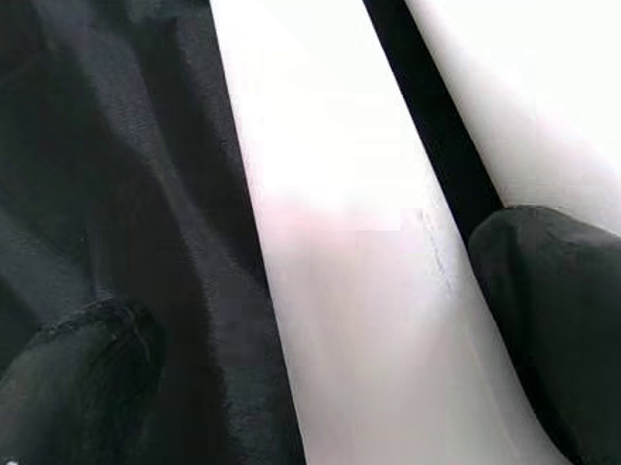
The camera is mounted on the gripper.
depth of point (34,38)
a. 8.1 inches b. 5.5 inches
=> b
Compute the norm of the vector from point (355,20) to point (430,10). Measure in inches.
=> 0.6 inches
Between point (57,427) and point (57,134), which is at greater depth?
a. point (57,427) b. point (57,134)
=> b
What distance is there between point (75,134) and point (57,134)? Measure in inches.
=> 0.2 inches
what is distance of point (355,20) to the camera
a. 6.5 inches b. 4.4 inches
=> b
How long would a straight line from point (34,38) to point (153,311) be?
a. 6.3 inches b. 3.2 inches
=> b
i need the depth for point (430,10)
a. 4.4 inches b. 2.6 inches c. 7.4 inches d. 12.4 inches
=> a
